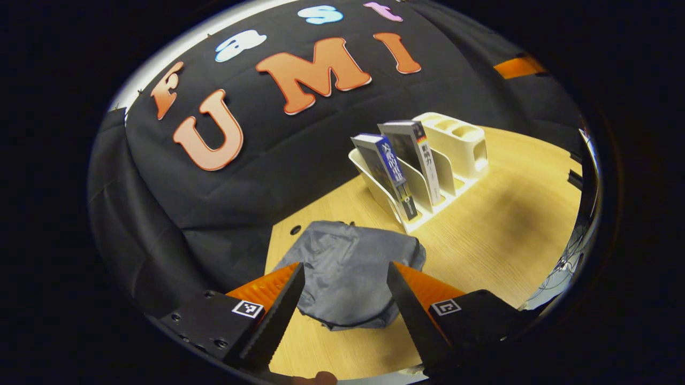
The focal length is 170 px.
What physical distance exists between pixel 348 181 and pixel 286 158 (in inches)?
11.49

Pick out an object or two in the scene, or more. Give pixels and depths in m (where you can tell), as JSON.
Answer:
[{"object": "grey-covered book", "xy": [420, 155], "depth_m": 0.340}, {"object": "schoolbag", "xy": [350, 275], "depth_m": 0.323}, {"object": "white bookshelf", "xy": [455, 155], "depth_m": 0.394}, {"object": "blue-spined book", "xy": [390, 171], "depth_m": 0.341}, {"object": "wooden table", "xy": [497, 230]}]

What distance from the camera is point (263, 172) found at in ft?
2.024

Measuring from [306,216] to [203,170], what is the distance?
0.501 metres

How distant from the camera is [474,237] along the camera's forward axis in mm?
275

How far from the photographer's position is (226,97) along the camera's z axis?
0.410 meters

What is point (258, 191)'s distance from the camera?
25.71 inches

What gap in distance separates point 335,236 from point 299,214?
340mm

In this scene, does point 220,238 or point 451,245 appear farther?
point 220,238

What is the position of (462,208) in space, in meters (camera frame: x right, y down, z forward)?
(0.306, 0.035, 0.351)

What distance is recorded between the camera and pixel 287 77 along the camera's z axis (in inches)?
16.79

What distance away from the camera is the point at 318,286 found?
333mm

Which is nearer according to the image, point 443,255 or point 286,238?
point 443,255

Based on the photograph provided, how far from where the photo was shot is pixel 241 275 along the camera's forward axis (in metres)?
0.680

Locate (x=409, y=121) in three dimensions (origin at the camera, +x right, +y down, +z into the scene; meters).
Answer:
(0.155, -0.192, 0.335)

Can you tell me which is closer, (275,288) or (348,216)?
(275,288)

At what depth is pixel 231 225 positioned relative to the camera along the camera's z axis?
691 millimetres

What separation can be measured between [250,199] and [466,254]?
2.519 feet
